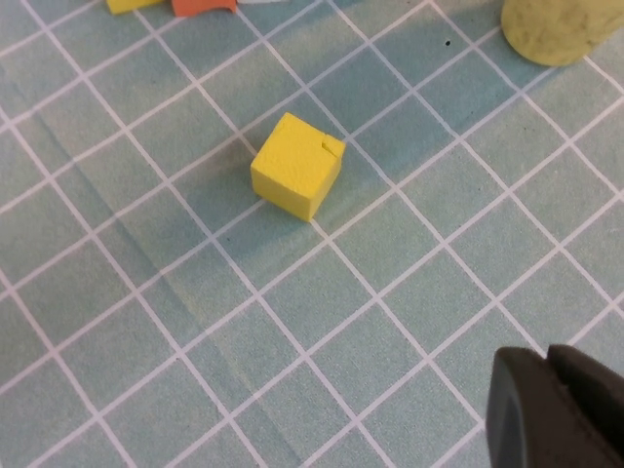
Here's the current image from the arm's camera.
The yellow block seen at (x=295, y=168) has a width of forty-two millimetres.
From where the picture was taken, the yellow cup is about three hundred thirty-three millimetres away.
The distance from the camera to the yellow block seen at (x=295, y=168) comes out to three hundred millimetres.
